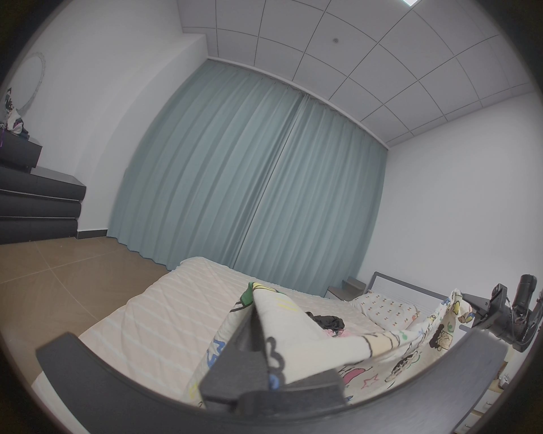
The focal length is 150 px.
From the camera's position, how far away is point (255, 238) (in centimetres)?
156.3

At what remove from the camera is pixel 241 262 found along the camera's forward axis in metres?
1.53

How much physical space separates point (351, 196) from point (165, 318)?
7.025ft

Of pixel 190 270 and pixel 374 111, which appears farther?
pixel 374 111

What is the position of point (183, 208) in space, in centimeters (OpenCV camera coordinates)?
(-93.4, -8.5, 143.6)

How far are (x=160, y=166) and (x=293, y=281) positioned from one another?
2047 mm

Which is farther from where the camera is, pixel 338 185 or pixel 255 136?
pixel 338 185

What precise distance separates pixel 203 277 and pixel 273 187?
1.13 m

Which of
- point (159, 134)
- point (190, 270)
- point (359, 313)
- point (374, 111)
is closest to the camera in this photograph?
point (190, 270)

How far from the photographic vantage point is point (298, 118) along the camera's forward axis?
1684 millimetres

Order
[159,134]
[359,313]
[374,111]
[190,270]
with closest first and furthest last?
1. [190,270]
2. [359,313]
3. [159,134]
4. [374,111]

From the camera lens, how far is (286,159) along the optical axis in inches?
64.56

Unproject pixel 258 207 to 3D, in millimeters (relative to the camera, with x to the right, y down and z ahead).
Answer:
(-132, -103, 1570)

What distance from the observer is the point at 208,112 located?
147.1 centimetres

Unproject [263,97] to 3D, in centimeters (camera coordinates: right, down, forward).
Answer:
(-9.8, -158.0, 160.3)

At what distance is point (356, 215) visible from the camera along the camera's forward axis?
6.002 ft

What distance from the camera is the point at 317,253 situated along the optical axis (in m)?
1.71

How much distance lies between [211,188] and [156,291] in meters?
1.17

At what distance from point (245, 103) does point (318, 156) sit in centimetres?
115.3

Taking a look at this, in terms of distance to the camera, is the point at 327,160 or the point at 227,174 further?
the point at 327,160

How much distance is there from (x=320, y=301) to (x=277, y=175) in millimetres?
1384

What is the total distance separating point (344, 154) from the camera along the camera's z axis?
5.947 ft

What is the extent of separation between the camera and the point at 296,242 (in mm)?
1660
